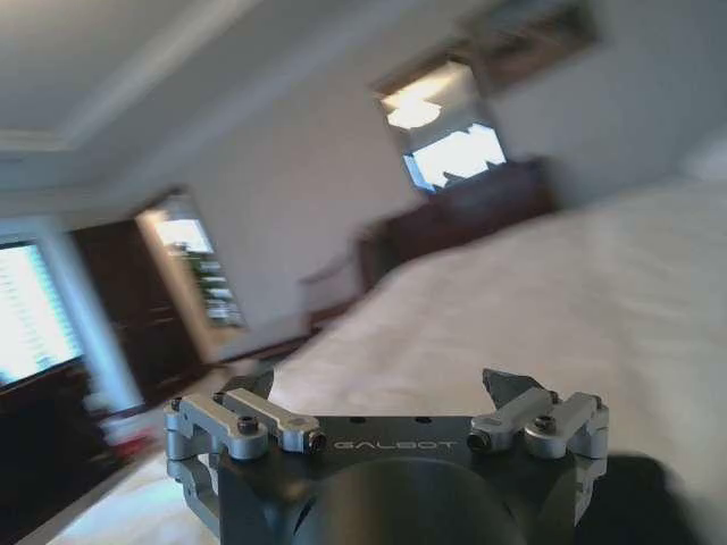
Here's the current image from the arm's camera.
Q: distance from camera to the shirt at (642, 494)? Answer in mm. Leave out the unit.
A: 247
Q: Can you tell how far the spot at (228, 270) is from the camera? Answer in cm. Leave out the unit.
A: 464.2
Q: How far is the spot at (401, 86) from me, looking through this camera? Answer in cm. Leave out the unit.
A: 346.5
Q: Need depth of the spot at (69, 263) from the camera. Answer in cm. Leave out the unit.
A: 434.9
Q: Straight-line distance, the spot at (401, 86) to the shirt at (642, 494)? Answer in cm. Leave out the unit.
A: 360.1
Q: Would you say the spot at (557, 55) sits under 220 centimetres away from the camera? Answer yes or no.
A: no
